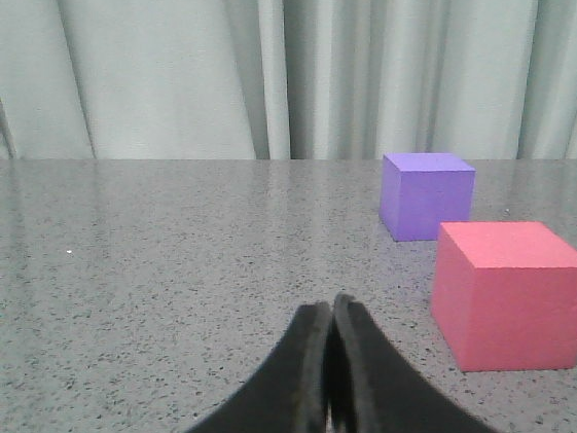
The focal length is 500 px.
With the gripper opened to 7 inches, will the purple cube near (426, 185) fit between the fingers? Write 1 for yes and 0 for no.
1
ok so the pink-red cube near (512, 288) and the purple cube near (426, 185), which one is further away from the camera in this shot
the purple cube
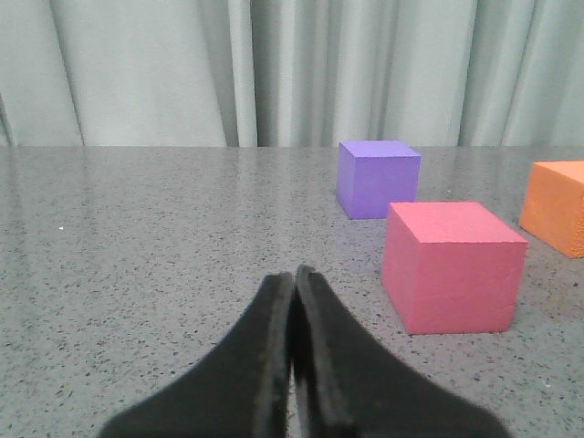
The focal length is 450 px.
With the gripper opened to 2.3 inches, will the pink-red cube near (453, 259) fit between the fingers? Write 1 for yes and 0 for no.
0
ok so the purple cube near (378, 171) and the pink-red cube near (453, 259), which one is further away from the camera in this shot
the purple cube
